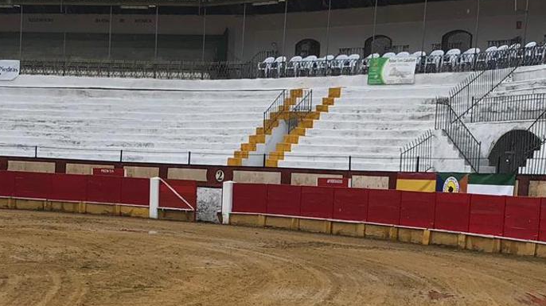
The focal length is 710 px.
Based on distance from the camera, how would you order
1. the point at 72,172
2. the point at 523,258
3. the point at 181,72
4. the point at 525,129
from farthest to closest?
1. the point at 181,72
2. the point at 72,172
3. the point at 525,129
4. the point at 523,258

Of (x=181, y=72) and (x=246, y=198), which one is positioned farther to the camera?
(x=181, y=72)

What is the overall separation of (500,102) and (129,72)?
62.9 ft

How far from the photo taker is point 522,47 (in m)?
28.2

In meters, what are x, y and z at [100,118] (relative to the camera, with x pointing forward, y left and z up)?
(31.51, 7.62, 1.54)

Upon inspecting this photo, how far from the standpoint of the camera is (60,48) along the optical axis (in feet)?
126

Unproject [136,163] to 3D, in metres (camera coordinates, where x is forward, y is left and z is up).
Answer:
(26.54, 5.10, -0.39)

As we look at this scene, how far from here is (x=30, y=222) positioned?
1936cm

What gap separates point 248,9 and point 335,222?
18.9 metres

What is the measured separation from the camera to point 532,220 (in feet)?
54.4

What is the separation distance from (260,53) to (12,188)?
15.3 meters

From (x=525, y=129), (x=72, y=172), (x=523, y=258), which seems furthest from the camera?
(x=72, y=172)

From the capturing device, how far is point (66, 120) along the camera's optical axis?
31.5 metres

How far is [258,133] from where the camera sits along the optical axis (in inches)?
1116

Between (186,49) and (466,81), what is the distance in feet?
53.4

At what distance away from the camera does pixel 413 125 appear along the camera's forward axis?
25770 millimetres

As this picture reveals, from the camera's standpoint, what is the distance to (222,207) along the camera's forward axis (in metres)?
23.4

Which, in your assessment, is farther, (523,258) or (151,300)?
(523,258)

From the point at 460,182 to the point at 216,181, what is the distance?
9.12m

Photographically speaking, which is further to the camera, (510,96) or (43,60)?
(43,60)

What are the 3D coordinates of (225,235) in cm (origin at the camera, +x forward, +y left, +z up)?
(1845, 124, -217)

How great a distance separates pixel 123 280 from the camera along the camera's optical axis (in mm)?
10195

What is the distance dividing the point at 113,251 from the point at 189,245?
6.71 feet
